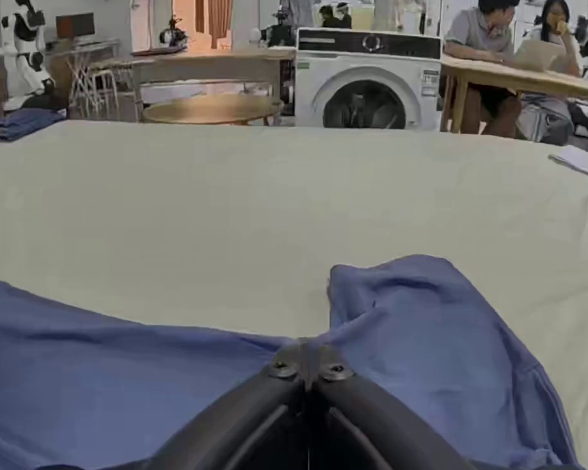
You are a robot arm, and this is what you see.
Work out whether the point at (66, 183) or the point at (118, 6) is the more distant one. The point at (118, 6).
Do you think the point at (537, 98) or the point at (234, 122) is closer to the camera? The point at (234, 122).
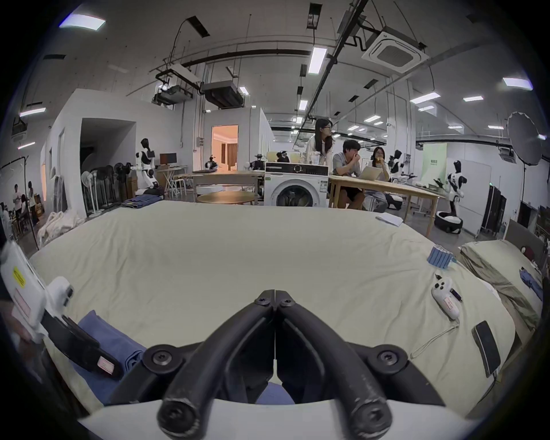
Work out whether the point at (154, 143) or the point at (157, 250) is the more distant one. The point at (154, 143).
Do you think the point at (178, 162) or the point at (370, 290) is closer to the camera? The point at (370, 290).
